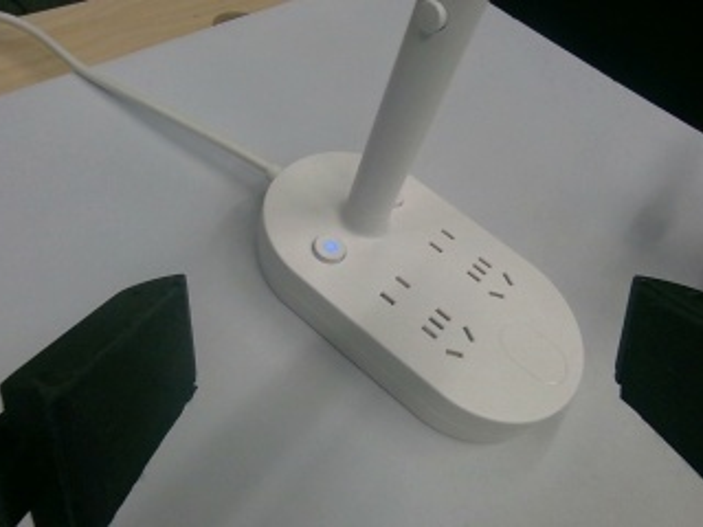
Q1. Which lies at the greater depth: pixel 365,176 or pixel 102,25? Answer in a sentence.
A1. Of pixel 365,176 and pixel 102,25, the camera is farther from pixel 102,25.

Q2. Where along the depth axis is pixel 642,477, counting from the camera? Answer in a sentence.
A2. The range from the camera to pixel 642,477 is 23.3cm.

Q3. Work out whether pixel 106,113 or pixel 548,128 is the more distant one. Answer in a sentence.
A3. As for pixel 106,113 and pixel 548,128, the farther away is pixel 548,128.

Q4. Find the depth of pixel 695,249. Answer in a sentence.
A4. Pixel 695,249 sits 34.9cm from the camera.

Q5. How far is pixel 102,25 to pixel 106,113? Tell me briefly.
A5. Straight-line distance, pixel 102,25 to pixel 106,113: 12.8cm.

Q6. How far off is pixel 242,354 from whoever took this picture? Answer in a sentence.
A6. Relative to the camera, pixel 242,354 sits at a depth of 22.0cm.

